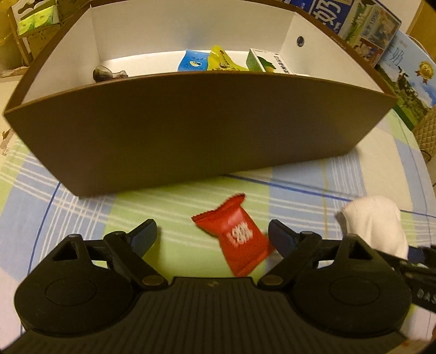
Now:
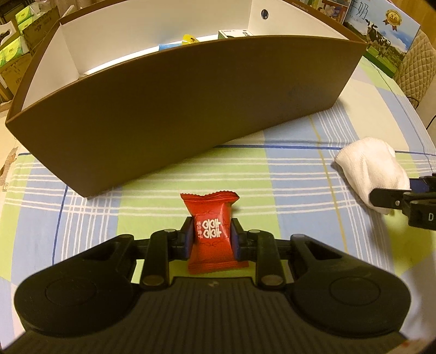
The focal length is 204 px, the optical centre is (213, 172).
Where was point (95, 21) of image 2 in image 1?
[126, 10]
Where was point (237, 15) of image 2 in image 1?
[272, 36]
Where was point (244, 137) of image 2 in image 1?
[252, 171]
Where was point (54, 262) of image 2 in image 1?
[34, 251]
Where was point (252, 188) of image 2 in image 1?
hidden
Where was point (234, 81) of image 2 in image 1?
[255, 117]
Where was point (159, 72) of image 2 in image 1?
[174, 94]
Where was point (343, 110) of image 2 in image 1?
[357, 159]
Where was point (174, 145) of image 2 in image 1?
[176, 167]
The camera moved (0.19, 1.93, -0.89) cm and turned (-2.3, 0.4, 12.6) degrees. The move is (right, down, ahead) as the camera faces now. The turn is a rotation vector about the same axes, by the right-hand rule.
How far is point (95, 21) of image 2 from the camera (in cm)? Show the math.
Same point in image 1: (126, 10)
Lens distortion: too large to triangulate
Depth by eye ≈ 20.3 cm
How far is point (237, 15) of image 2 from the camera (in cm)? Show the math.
Same point in image 1: (272, 36)
Lens distortion: too large to triangulate
Depth by eye ≈ 30.1 cm
